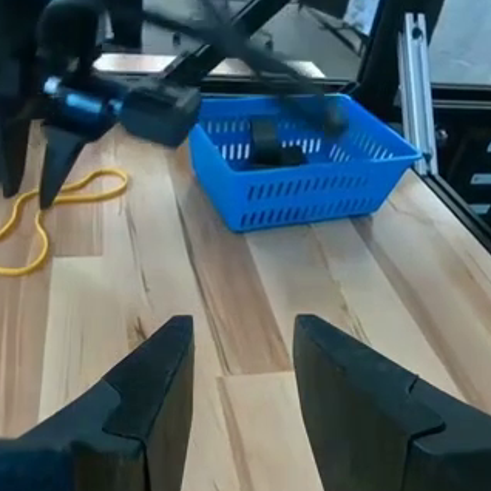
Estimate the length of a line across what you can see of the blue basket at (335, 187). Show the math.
Physical span ~ 16.3 cm
Edges: (194, 166), (418, 157)
Apparent span = sqrt((418 - 194)**2 + (166 - 157)**2) = 224 px
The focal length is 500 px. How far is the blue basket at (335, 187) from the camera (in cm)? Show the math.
Depth = focal length * physical span / apparent span = 500 * 16.3 / 224 = 36.4 cm
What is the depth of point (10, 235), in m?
0.34
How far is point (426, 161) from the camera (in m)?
0.46
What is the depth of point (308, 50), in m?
3.26
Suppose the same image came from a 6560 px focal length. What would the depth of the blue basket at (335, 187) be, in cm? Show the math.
Depth = focal length * physical span / apparent span = 6560 * 16.3 / 224 = 477.4 cm
